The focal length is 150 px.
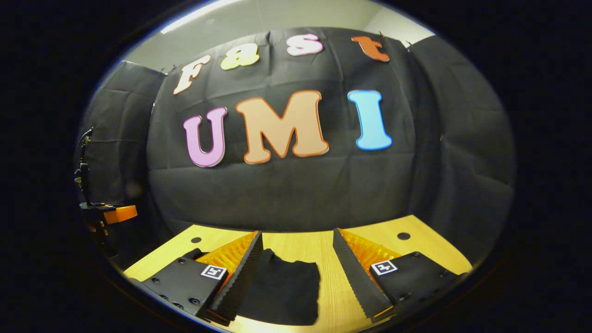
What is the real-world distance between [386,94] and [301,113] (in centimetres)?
42.3

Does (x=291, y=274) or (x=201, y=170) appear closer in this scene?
(x=291, y=274)

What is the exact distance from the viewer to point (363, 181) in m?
0.582

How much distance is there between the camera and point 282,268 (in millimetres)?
359

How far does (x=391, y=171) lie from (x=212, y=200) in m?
0.842

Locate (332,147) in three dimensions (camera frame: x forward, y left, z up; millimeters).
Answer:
(576, -155, 150)

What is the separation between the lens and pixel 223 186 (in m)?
0.651

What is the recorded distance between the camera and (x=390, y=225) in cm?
51.6

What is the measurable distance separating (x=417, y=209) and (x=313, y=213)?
1.803ft

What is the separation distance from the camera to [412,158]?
1.735ft

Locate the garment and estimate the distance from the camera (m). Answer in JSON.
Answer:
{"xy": [286, 292], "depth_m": 0.264}

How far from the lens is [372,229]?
1.703ft

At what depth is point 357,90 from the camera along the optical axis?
0.510 meters

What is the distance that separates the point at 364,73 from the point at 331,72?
0.548 ft

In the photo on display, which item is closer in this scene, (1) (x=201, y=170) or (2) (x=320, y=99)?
(2) (x=320, y=99)

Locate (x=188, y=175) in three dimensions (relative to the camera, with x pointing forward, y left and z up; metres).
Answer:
(0.658, 0.546, 0.036)

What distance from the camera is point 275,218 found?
0.651 meters

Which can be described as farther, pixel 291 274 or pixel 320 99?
pixel 320 99
